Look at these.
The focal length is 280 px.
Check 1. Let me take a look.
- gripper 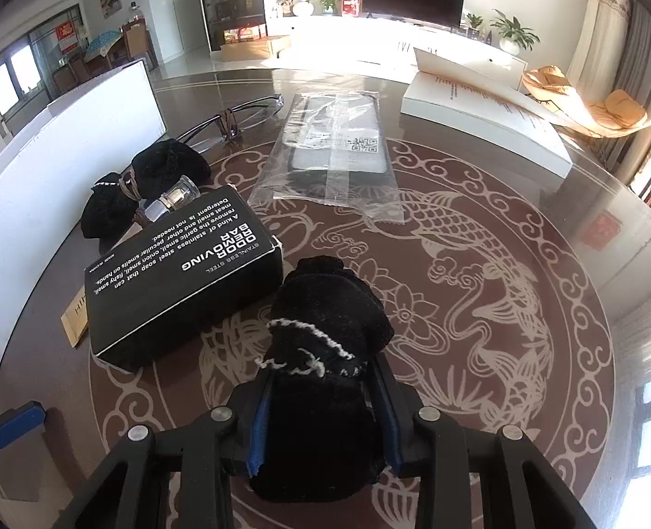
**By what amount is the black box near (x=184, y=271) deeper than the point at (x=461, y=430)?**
5.3 cm more distance.

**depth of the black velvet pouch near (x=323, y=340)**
That's 9.3 cm.

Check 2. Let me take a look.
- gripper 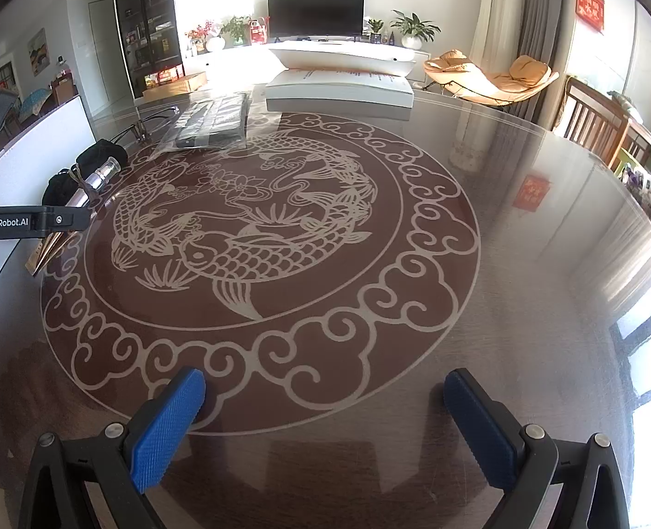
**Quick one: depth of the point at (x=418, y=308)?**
Around 13.9 cm.

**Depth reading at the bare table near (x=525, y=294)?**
Somewhere near 14.5 cm.

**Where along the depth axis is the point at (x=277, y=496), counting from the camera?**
8.2 cm or so.

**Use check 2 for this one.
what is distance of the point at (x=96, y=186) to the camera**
About 20.7 cm.

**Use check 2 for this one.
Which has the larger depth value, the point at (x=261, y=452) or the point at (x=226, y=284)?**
The point at (x=226, y=284).

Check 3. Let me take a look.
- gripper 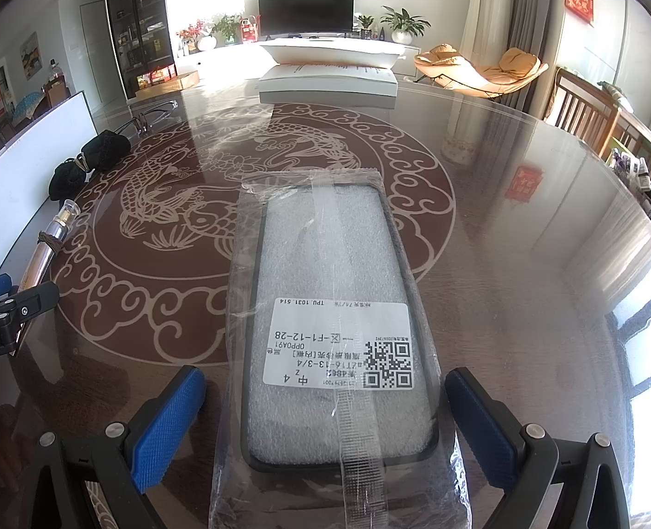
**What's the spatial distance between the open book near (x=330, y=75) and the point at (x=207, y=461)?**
Estimated: 45.4 cm.

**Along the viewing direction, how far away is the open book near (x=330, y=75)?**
The camera is 35.6 cm from the open book near (x=330, y=75).

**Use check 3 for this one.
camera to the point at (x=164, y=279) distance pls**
About 14.8 cm from the camera.

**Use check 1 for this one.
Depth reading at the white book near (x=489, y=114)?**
Estimated at 24.5 cm.

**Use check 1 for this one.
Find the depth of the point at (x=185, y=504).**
About 4.0 cm from the camera.

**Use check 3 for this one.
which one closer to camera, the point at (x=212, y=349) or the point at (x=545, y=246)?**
The point at (x=212, y=349).

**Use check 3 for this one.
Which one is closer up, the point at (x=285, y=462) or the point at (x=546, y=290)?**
The point at (x=285, y=462) is nearer the lens.

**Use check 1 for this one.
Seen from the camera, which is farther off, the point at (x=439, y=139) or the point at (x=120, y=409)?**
The point at (x=439, y=139) sits farther back.

